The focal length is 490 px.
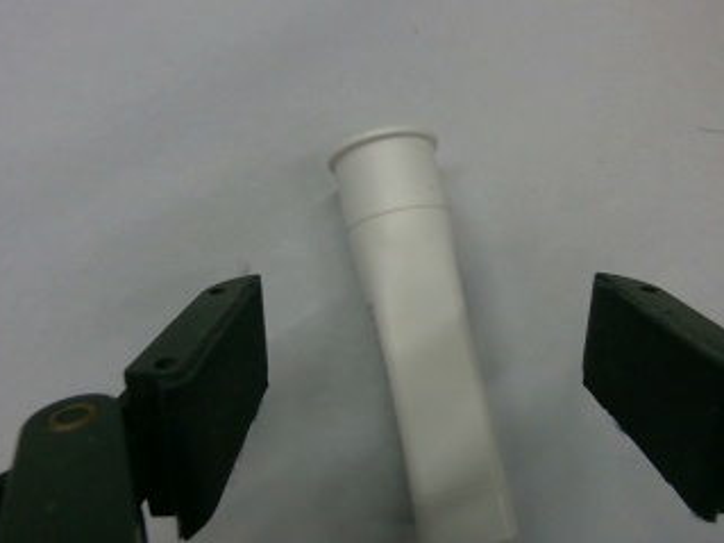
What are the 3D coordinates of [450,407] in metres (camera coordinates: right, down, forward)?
(0.018, 0.028, 0.100)

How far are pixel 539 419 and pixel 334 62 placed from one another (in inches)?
4.25

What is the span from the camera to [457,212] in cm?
12.7

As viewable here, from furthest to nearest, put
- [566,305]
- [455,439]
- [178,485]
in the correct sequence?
[566,305] → [455,439] → [178,485]

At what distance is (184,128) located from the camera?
13.3cm

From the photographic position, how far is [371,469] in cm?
11.5

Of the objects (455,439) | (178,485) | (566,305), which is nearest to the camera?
(178,485)

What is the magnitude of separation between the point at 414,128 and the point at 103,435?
81 mm

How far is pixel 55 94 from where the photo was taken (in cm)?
13.6

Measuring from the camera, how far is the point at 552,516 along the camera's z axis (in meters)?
0.11

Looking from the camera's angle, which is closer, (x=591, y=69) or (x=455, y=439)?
(x=455, y=439)

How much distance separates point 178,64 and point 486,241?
97 millimetres

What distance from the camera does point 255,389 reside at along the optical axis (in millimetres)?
91

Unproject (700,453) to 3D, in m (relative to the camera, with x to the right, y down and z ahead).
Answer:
(0.047, 0.025, 0.066)

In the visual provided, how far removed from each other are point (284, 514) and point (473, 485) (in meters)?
0.04

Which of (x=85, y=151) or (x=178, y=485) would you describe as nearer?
(x=178, y=485)

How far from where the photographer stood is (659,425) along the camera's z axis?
0.243ft

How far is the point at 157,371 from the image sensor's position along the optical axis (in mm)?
64

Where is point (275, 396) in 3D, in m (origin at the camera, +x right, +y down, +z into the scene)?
(-0.021, 0.030, 0.119)

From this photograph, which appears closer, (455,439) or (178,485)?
(178,485)

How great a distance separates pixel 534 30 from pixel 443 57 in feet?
0.09

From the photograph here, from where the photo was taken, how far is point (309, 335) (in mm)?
122

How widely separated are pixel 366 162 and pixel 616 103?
0.253 ft
